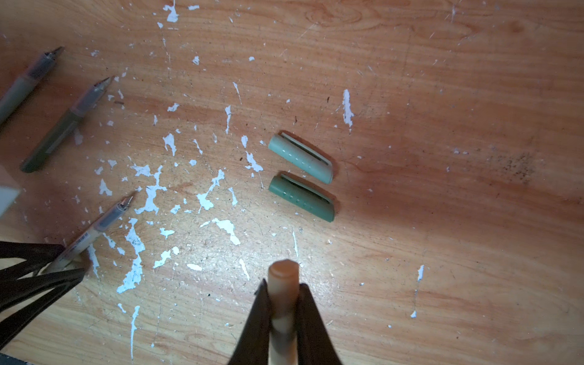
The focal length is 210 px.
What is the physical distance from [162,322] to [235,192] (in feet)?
0.450

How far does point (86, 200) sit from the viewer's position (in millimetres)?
194

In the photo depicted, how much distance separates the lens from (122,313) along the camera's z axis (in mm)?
198

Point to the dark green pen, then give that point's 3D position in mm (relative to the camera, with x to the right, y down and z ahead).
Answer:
(58, 131), at (-219, -44, 183)

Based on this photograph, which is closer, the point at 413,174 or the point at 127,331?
the point at 413,174

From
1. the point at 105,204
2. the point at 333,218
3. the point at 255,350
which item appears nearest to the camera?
the point at 255,350

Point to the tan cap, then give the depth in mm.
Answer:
(283, 269), 80 mm

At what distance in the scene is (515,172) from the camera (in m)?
0.167

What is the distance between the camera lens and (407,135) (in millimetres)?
170

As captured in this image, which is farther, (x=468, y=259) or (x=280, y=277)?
(x=468, y=259)

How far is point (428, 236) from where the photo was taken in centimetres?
17.4

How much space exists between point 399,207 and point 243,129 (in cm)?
14.5

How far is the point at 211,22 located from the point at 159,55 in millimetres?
55

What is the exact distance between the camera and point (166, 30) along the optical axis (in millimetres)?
179

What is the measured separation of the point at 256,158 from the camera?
180mm

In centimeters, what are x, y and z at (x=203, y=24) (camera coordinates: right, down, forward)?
(-7.8, -13.1, 17.6)

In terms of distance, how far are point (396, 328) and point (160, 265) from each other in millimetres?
215

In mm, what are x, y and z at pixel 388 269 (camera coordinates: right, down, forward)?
(80, 67, 178)

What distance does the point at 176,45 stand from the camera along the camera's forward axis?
0.587ft
